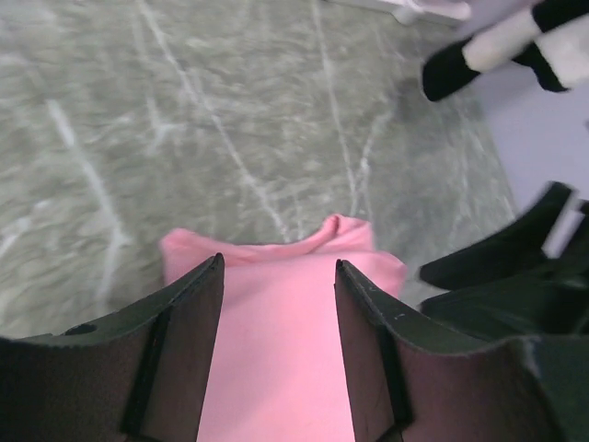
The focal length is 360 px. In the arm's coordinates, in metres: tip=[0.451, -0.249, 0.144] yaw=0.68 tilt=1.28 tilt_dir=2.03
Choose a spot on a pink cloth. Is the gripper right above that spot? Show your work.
Pink cloth: pixel (277, 379)
Where the gripper would land: (175, 295)
Gap right in the image ~ 0.074 m
Gap up in the image ~ -0.055 m
Image right, in the arm's axes = (cos(yaw), sin(yaw)) = (cos(0.68), sin(0.68)) = (0.778, 0.629)
Image up, in the arm's axes = (-sin(yaw), cos(yaw)) = (-0.629, 0.778)
Move = gap right * image right + gap up * image up = 0.074 * (0.778, 0.629) + (-0.055) * (-0.629, 0.778) = (0.092, 0.004) m
New position = tip + move = (0.451, -0.249) + (0.092, 0.004) = (0.543, -0.245) m
Length of the move = sqrt(0.092**2 + 0.004**2) = 0.092 m
Lined up (within 0.02 m)? 0.092 >= 0.02, so no
